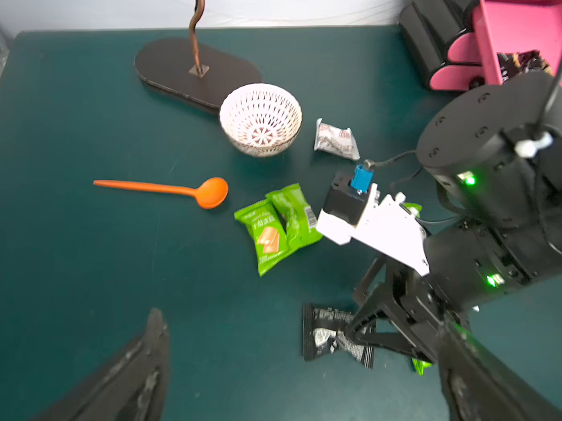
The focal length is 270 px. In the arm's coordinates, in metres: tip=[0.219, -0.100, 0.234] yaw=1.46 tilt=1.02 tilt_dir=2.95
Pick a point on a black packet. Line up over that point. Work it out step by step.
Black packet: pixel (325, 320)
Going straight down, the gripper lands at: (278, 352)
Gap right in the image ≈ 0.052 m
Gap up in the image ≈ 0.028 m
Image right, in the arm's axes = (cos(yaw), sin(yaw)) = (cos(1.46), sin(1.46)) = (0.111, 0.994)
Image up, in the arm's axes = (-sin(yaw), cos(yaw)) = (-0.994, 0.111)
Move = gap right × image right + gap up × image up = 0.052 × (0.111, 0.994) + 0.028 × (-0.994, 0.111) = (-0.022, 0.055) m
Target = tip + move = (0.219, -0.100) + (-0.022, 0.055) = (0.197, -0.045) m
Distance to move = √((-0.022)² + 0.055²) = 0.059 m
Lined up already (within 0.02 m)? 0.059 ≥ 0.02, so no
